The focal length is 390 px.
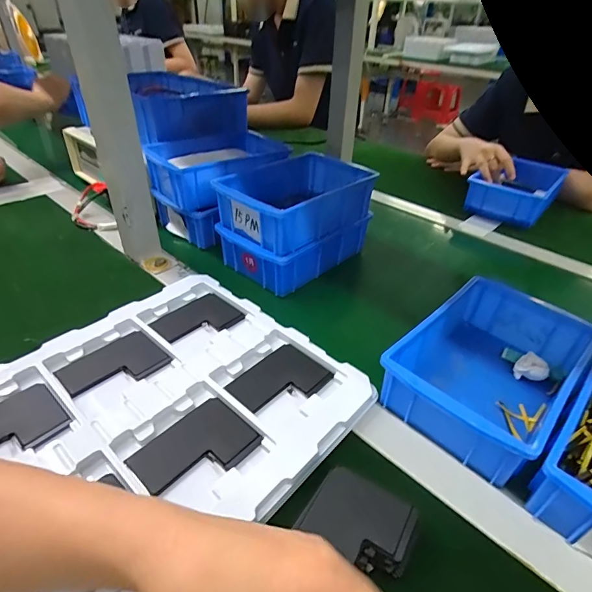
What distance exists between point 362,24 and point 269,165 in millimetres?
338

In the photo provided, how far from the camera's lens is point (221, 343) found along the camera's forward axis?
1.384ft

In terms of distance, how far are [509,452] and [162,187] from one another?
554 mm

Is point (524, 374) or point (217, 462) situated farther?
point (524, 374)

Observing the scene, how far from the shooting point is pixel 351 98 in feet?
2.44

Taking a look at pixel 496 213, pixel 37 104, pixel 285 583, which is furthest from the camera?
pixel 37 104

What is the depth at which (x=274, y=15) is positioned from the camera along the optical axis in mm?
1174

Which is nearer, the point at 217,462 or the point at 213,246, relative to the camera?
the point at 217,462

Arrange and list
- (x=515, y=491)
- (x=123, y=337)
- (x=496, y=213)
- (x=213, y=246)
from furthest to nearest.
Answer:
(x=496, y=213) > (x=213, y=246) > (x=123, y=337) > (x=515, y=491)

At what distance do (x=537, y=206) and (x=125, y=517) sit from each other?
2.455 feet

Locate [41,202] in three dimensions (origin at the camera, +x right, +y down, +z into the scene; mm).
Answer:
(-471, -173, 729)

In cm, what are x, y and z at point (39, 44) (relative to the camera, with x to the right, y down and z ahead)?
(-140.8, -138.3, 216.2)

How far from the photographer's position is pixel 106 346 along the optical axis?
417 mm

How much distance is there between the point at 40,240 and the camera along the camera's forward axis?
1.999 feet

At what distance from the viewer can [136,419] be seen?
339 mm

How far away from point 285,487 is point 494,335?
30.8cm

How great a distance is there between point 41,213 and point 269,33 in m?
0.94

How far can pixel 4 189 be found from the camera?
75.4 cm

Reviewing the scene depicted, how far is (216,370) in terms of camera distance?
1.275 ft

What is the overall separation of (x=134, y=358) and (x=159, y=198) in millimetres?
304

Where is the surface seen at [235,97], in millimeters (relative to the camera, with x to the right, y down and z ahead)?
(-103, -341, 675)

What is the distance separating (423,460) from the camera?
348mm

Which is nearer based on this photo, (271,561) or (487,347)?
(271,561)
